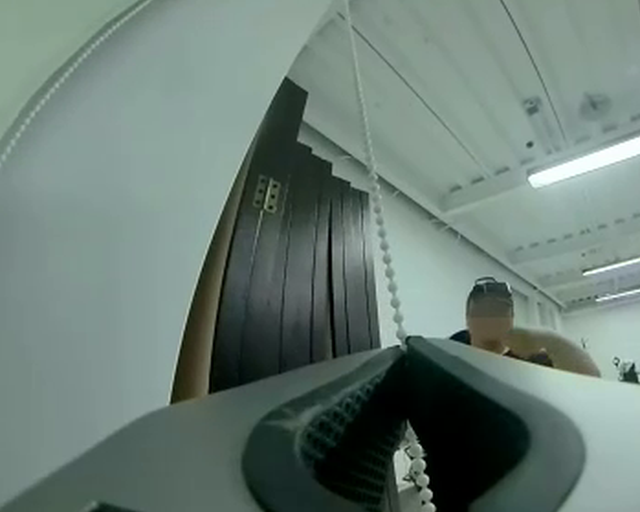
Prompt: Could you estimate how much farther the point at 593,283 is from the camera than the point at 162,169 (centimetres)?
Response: 290.0 centimetres.

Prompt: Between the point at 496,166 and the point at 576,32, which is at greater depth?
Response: The point at 496,166.

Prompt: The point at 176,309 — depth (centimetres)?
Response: 25.4 centimetres.

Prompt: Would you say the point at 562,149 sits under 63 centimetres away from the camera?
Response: No.

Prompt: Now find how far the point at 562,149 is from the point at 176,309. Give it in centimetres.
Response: 245.3 centimetres.

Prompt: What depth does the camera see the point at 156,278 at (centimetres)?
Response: 24.9 centimetres.

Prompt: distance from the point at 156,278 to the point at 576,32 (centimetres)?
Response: 188.1 centimetres.

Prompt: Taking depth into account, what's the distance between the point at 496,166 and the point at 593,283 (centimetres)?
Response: 352.5 centimetres.

